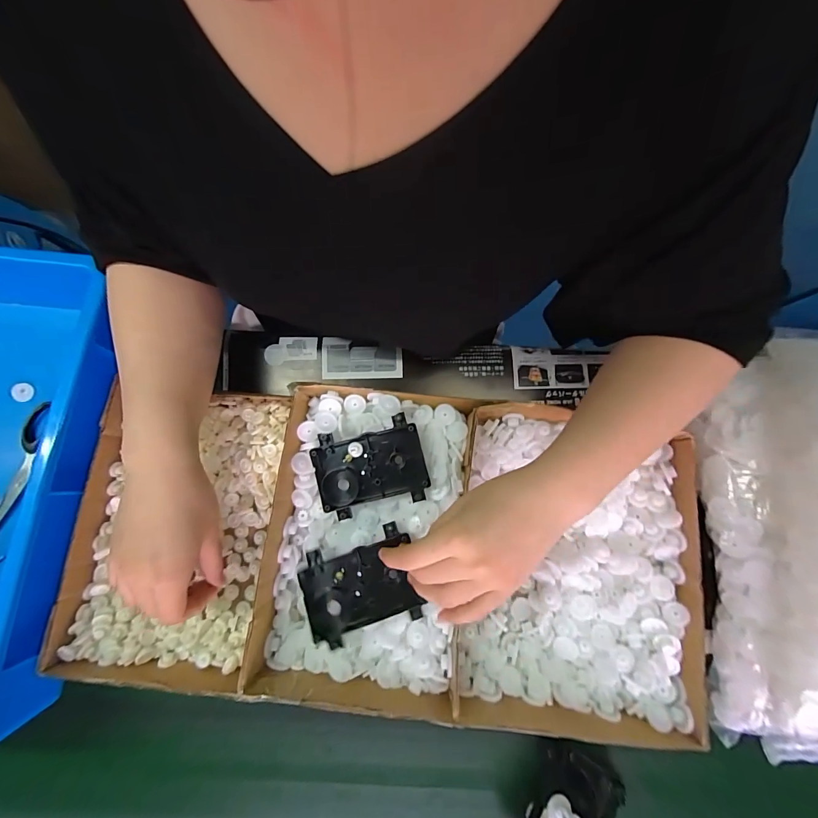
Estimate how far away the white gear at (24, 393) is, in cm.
40.3
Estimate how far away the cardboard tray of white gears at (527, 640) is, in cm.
33.3
